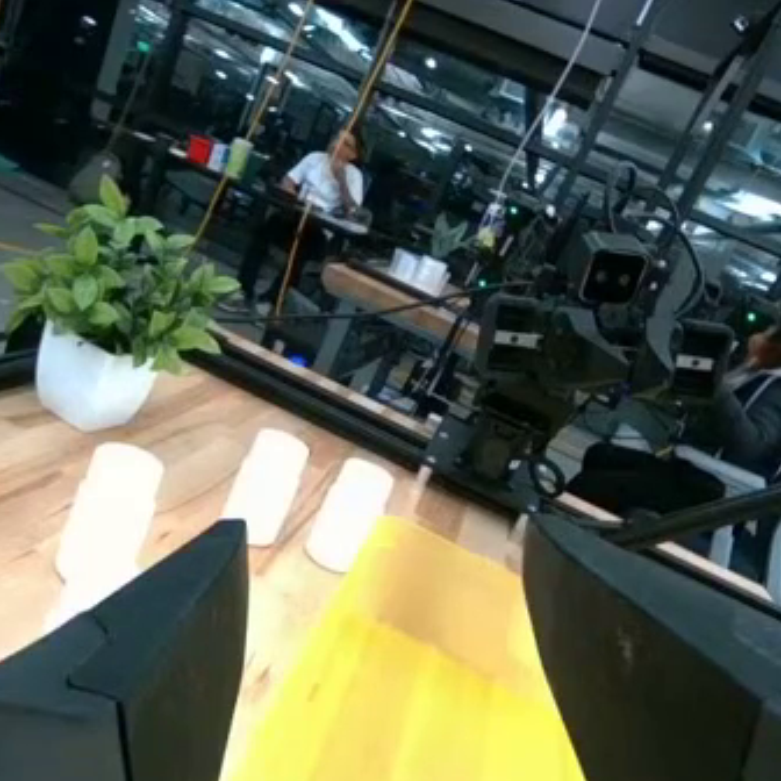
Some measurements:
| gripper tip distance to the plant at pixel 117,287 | 44 centimeters |
